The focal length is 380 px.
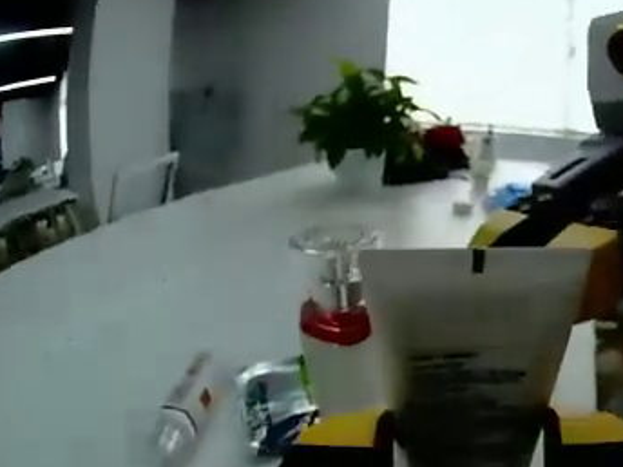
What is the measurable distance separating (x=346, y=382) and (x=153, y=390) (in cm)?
25.1

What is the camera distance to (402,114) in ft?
3.192

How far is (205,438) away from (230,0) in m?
3.260

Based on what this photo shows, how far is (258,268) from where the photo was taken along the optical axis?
606 mm

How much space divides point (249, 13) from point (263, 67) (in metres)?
0.510

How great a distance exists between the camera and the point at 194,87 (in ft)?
10.085

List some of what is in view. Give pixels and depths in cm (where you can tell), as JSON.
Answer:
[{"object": "white table", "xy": [73, 344]}, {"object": "small white tube", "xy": [185, 408], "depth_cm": 27.5}, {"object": "clear cap", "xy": [341, 276]}, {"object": "potted plant", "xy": [363, 118], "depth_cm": 97.3}, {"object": "green sachet", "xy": [272, 402], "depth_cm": 30.5}]

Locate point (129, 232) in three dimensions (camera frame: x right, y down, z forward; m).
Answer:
(-0.479, -0.006, 0.909)

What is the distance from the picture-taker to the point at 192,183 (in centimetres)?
332.9

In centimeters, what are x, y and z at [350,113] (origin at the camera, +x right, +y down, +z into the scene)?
(9.0, -31.6, 98.3)

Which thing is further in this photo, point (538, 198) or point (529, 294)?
point (538, 198)

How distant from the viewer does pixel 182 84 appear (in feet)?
10.312

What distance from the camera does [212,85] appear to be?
2969mm

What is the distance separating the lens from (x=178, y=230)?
877 millimetres

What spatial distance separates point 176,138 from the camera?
3.293 m

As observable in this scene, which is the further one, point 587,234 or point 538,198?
point 538,198

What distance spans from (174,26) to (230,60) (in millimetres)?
938
